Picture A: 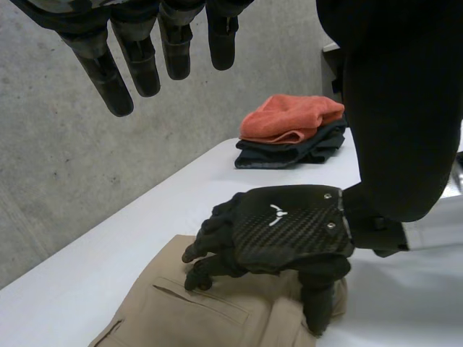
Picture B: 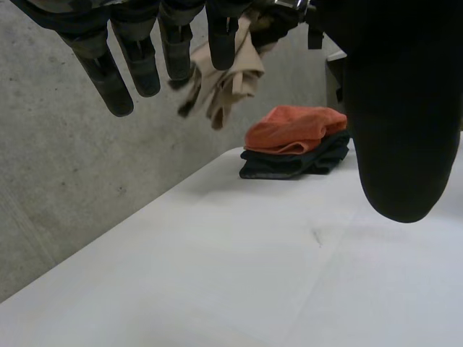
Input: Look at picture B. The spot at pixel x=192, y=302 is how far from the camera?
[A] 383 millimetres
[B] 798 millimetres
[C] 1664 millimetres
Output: [A]
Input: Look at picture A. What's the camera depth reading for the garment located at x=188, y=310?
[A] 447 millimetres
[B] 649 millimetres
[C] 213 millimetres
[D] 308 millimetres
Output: [D]
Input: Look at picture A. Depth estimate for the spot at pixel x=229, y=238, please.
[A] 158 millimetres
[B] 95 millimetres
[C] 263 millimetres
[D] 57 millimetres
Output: [C]
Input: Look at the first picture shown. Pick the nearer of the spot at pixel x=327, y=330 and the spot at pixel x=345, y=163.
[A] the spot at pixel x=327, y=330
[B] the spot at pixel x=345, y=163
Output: [A]
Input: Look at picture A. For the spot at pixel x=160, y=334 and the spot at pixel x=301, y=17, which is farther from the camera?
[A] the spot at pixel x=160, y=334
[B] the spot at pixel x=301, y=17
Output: [B]
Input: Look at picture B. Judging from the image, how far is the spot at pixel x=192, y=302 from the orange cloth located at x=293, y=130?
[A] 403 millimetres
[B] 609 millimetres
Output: [A]
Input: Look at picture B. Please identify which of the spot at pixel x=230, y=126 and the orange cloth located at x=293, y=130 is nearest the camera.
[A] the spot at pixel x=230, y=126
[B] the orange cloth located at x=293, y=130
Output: [B]
